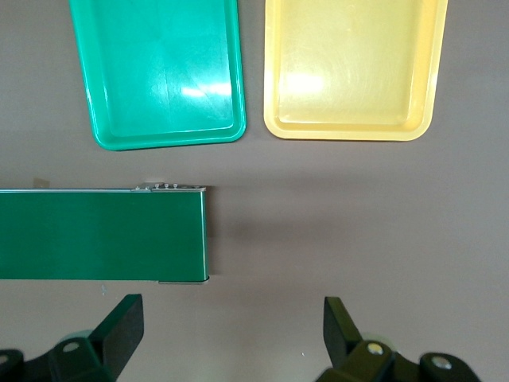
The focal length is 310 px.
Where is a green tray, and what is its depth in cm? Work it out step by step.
Pixel: (161, 68)
Opposite edges: (82, 76), (240, 64)
Apparent size = sqrt((240 - 82)^2 + (76 - 64)^2) = 158 px
Real size ≈ 25.1 cm
Depth = focal length * real size / apparent size = 310 * 25.1 / 158 = 49.2 cm
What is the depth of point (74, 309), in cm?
60.1
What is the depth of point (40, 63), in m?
0.503
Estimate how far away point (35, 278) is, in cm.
50.7
